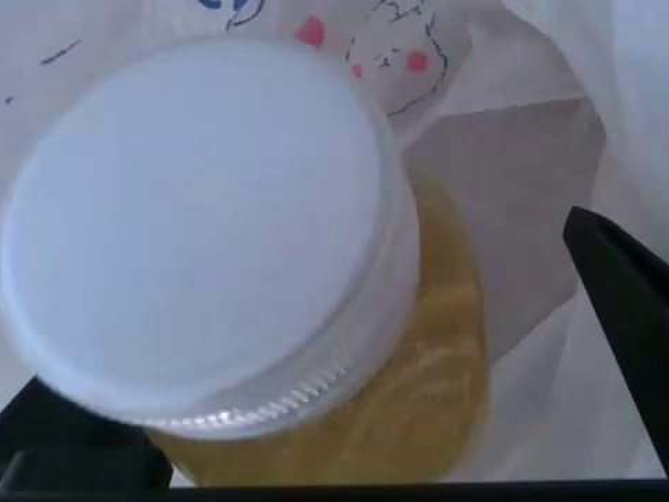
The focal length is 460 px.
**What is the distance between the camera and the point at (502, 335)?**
0.188 meters

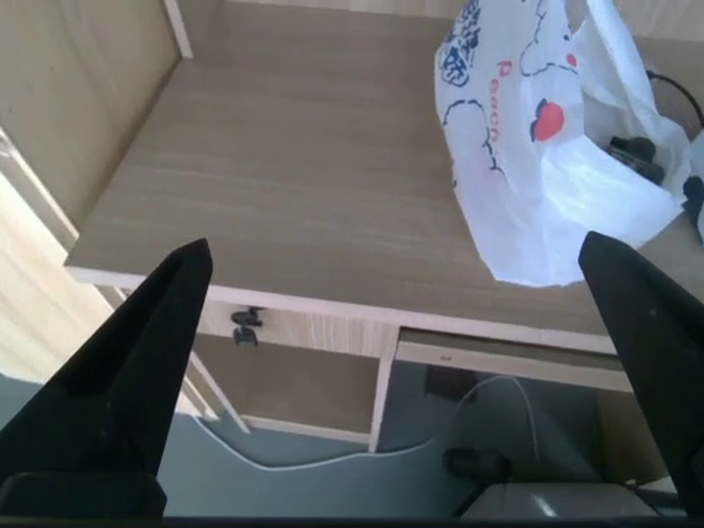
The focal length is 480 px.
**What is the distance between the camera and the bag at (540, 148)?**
0.360 meters

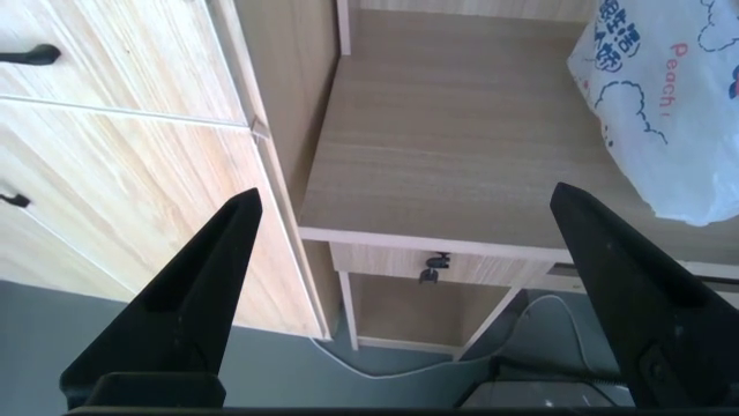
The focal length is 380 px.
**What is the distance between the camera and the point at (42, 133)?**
0.427 meters

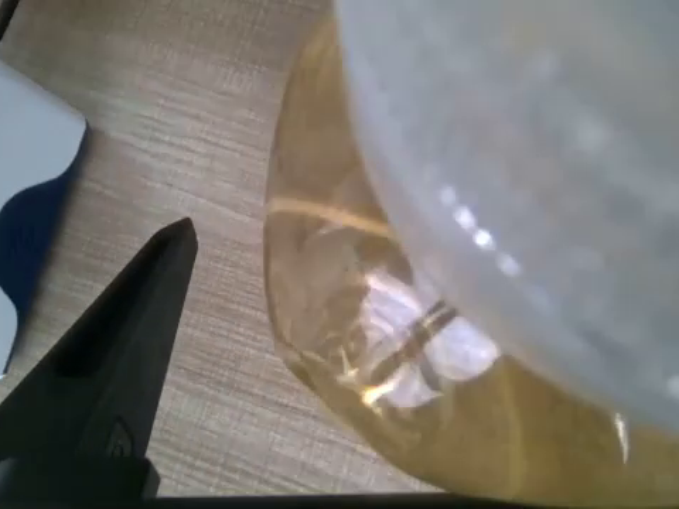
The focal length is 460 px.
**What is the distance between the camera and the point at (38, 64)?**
0.198 meters

